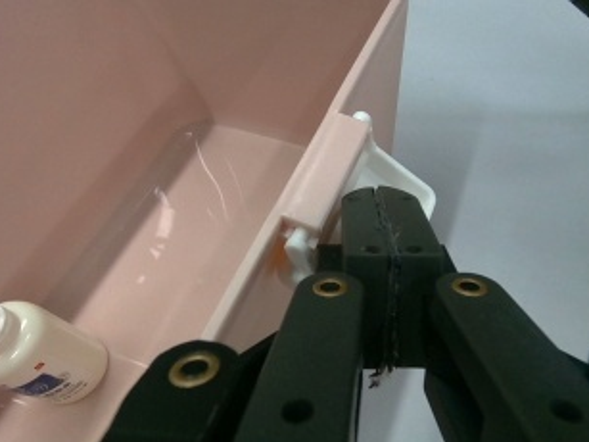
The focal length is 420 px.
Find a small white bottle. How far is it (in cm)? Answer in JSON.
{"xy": [29, 362], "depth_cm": 15.5}
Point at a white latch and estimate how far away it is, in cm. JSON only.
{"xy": [394, 177], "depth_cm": 10.6}
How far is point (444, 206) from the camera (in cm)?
23.9
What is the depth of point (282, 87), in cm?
23.2
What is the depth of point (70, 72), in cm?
19.8
